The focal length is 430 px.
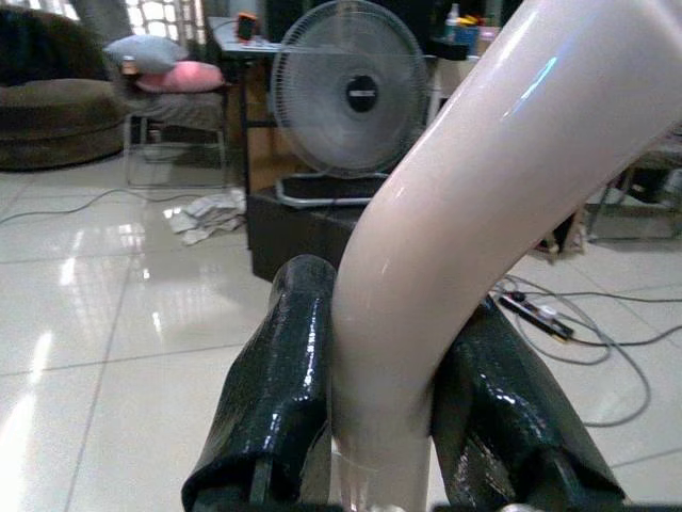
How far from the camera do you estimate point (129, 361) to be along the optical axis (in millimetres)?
1069

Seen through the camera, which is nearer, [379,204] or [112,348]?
[379,204]

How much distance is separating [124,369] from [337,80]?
34.62 inches

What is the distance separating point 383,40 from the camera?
42.28 inches

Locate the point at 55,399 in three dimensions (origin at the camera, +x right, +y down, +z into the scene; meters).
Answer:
(-0.646, 0.331, 0.973)

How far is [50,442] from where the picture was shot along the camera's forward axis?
0.89 metres

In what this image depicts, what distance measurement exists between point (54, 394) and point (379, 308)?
1.17 metres

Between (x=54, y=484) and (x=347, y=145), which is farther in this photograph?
(x=347, y=145)

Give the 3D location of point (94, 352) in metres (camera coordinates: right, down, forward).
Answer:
(-0.625, 0.252, 1.086)

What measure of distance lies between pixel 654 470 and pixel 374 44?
1135 millimetres

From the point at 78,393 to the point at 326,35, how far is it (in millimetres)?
1017

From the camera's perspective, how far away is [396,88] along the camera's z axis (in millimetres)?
1125

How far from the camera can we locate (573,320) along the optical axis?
50.70 inches

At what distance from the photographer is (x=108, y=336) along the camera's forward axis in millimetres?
1136

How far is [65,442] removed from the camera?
2.936 ft

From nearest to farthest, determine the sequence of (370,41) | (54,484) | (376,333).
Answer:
(376,333) < (54,484) < (370,41)

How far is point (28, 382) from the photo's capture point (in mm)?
1005

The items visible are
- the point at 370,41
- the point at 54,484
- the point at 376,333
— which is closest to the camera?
the point at 376,333

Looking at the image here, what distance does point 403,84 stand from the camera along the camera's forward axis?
113.1cm

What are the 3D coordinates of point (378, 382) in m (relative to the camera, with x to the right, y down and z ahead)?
(0.006, 0.021, 0.071)

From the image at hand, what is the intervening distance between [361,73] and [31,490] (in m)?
1.13

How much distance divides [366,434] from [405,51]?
1179mm

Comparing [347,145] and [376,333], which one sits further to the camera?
[347,145]
